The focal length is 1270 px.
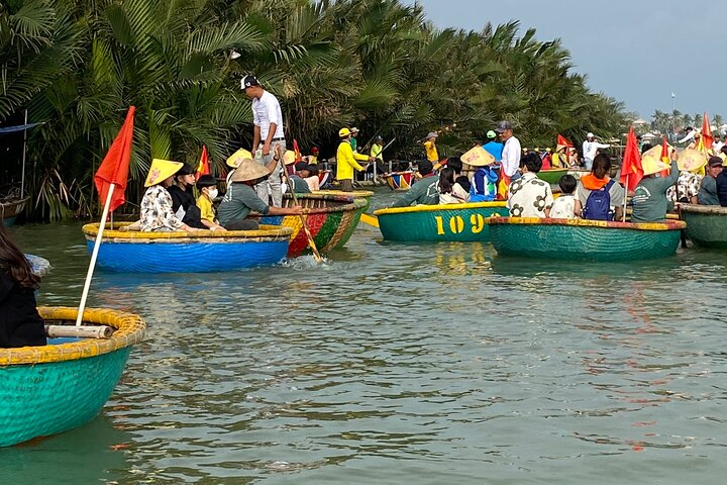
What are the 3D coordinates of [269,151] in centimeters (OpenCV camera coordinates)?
(-126, -122, 1689)

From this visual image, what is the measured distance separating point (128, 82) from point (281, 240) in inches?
364

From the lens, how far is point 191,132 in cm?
2334

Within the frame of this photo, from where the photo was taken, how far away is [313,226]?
17.1m

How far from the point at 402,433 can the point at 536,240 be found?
873cm

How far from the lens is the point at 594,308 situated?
12.3 m

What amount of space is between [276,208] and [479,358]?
7.17m

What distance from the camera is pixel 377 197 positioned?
3231 cm

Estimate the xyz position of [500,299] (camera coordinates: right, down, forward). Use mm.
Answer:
(1411, 589, 13062)

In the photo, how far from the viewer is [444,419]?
7.93 meters

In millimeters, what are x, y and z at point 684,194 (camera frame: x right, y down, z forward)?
(4886, -731, 19297)

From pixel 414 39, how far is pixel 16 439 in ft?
112

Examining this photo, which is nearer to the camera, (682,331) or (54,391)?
(54,391)

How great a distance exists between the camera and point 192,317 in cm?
1191

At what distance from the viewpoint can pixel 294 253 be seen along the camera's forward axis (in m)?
17.3

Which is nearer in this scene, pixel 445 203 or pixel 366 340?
pixel 366 340

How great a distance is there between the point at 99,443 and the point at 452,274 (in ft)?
27.6

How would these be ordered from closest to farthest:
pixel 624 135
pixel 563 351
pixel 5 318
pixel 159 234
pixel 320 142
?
pixel 5 318
pixel 563 351
pixel 159 234
pixel 320 142
pixel 624 135

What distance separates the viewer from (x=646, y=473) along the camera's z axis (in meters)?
6.77

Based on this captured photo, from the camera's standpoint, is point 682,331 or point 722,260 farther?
point 722,260

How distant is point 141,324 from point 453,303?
5.53 meters

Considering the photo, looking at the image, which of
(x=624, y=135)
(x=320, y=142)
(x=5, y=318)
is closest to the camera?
(x=5, y=318)

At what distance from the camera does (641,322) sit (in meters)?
11.4
